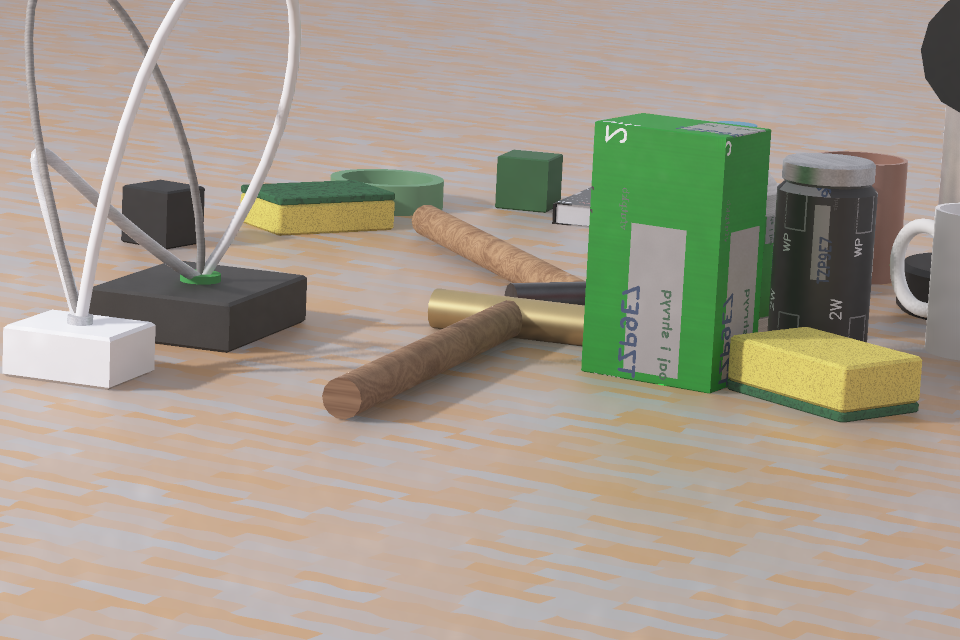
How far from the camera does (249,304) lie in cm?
205.5

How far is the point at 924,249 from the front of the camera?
2557mm

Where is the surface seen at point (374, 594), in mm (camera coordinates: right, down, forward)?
(-50, 130, 1512)

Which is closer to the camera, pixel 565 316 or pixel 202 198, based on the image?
pixel 565 316

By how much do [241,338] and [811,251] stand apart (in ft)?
1.22

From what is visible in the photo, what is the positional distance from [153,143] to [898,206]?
0.82 metres

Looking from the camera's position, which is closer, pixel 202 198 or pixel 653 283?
pixel 653 283

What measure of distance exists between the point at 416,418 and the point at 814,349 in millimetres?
260

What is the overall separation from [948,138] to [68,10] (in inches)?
77.84

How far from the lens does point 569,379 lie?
200.7 cm

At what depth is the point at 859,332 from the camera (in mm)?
2070

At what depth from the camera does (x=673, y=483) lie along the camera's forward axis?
5.756 ft

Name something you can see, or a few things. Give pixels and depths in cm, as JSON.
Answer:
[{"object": "sponge", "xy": [824, 374], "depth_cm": 192.9}, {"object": "cube", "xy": [161, 212], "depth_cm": 238.5}]

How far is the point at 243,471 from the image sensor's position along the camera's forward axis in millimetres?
1734

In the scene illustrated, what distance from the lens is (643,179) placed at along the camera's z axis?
1.99 m

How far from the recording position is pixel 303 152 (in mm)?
2915

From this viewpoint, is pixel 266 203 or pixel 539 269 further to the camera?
pixel 266 203

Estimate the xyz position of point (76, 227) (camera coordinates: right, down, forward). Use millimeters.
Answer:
(-312, -71, 2465)
